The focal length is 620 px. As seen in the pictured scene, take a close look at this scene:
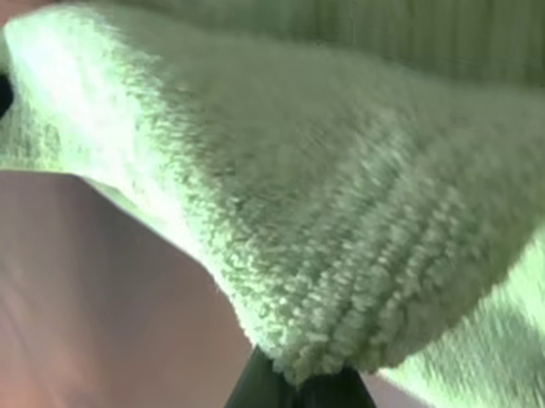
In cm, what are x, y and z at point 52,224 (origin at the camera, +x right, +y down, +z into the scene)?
(-15.6, 1.4, 44.5)

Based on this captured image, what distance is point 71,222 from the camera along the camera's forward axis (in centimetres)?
40.7

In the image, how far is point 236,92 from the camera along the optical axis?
13.9 cm

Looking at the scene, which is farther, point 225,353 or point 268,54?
point 225,353

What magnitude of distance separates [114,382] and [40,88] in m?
0.192

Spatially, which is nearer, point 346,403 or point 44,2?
point 346,403

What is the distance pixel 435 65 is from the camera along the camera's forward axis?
149mm

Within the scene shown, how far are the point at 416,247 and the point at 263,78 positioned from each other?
0.065m

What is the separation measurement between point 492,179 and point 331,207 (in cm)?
2.8

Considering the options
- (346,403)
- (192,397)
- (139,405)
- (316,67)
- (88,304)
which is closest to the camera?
(346,403)

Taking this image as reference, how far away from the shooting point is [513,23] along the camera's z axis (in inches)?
5.10

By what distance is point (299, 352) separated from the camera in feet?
0.278

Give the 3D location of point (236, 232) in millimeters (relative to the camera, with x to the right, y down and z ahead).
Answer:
(-6, 5, 103)

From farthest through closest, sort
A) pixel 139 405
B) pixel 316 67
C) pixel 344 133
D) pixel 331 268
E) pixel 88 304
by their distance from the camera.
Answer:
pixel 88 304 → pixel 139 405 → pixel 316 67 → pixel 344 133 → pixel 331 268

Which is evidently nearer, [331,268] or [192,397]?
[331,268]

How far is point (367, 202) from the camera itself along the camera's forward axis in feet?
0.342

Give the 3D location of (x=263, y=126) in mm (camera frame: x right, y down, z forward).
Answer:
(-2, -16, 126)

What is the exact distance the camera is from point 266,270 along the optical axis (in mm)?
95

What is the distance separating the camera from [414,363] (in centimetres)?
16.3

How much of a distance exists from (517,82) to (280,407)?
0.093 metres

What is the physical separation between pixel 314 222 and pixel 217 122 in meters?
0.038

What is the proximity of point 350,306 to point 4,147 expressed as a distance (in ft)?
0.799

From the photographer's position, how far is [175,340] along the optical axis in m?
0.296
